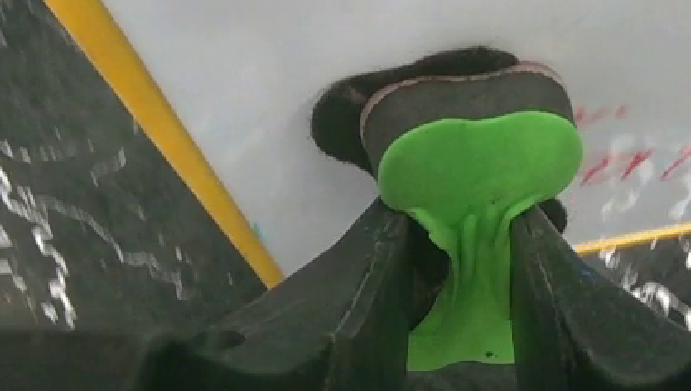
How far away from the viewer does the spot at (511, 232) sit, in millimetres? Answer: 127 millimetres.
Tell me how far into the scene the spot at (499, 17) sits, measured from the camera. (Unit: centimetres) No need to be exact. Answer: Estimated at 11 centimetres.
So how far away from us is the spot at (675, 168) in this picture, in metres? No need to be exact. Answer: Roughly 0.18 metres from the viewpoint.
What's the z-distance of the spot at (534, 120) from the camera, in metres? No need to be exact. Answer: Maybe 0.11 metres.
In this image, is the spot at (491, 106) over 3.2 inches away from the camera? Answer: Yes.
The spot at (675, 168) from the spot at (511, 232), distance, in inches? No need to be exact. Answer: ~3 inches
